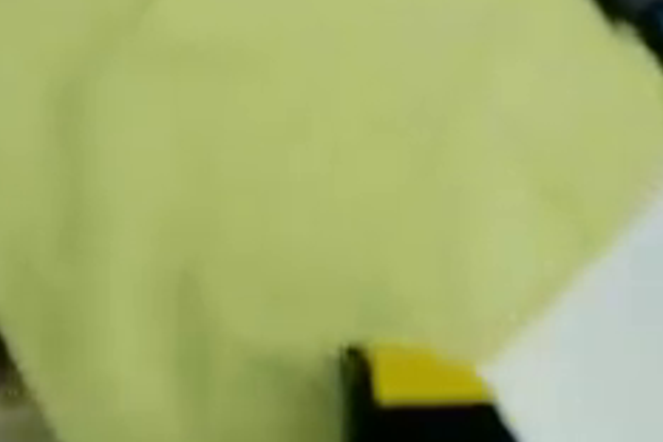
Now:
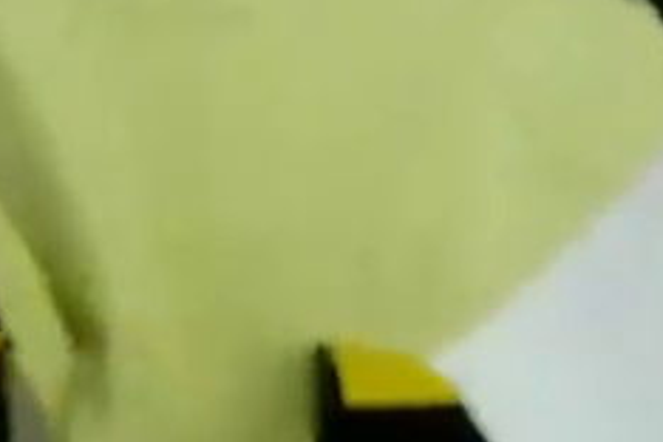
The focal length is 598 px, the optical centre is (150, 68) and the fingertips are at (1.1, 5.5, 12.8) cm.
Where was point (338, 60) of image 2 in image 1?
[349, 99]
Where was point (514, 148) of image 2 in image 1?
[521, 184]
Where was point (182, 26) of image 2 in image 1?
[192, 62]
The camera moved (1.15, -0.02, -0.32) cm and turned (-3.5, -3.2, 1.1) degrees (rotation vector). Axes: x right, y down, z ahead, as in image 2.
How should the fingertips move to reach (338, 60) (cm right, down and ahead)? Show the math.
In image 1: (349, 99)
Lens distortion: small
Corrected for the turn = (349, 99) rotated by (3.5, 3.2, -1.1) degrees = (387, 58)
Disparity in x = 387 - 338 = 49 px
Pixels from centre = 387 - 150 = 237 px
Depth = (focal length * move right - pixels from centre * move ahead) / disparity = (598 * 1.15 - 237 * (-0.32)) / 49 = (687.7 - (-75.84)) / 49 = 763.54 / 49 = 15.6 cm
Right of the camera: about 5.1 cm
Down from the camera: about -0.2 cm
Offset = (right, down, depth) - fingertips = (5.1, -0.2, 15.6) - (1.1, 5.5, 12.8) = (4.0, -5.7, 2.8) cm
Would closing now pinch that exact spot? no
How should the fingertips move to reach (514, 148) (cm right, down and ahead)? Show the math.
In image 1: (521, 184)
Lens distortion: too large to triangulate
Depth: about 13.6 cm
Right of the camera: about 9.6 cm
Down from the camera: about 2.1 cm
Offset = (right, down, depth) - fingertips = (9.6, 2.1, 13.6) - (1.1, 5.5, 12.8) = (8.5, -3.4, 0.8) cm
Would closing now pinch that exact spot? no
